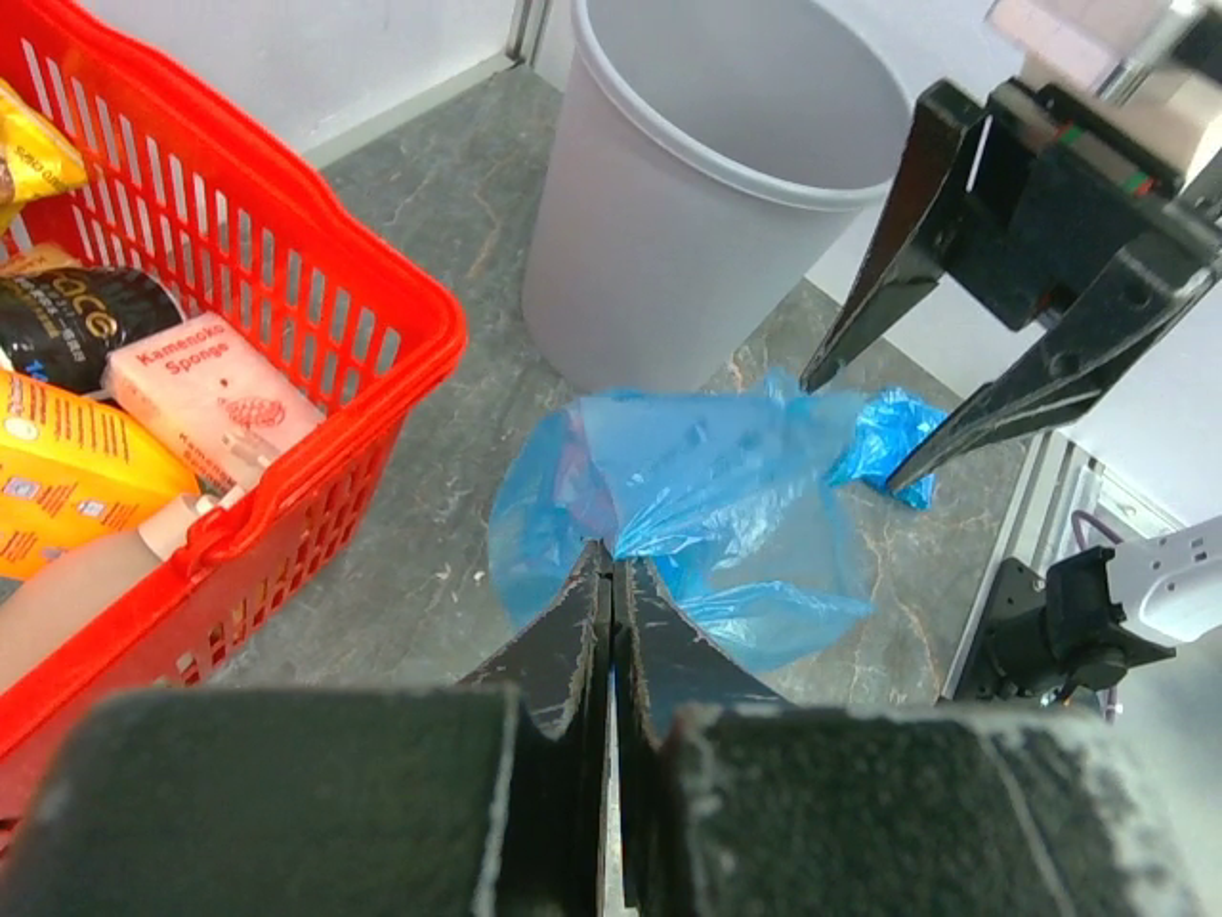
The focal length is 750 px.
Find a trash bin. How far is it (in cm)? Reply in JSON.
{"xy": [732, 128], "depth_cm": 61.4}
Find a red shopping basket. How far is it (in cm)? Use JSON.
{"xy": [197, 199], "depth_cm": 39.1}
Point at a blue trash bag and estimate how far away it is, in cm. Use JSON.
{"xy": [898, 421], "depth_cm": 71.8}
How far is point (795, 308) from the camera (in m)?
0.787
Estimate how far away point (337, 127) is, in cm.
69.8
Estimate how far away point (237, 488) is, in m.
0.379
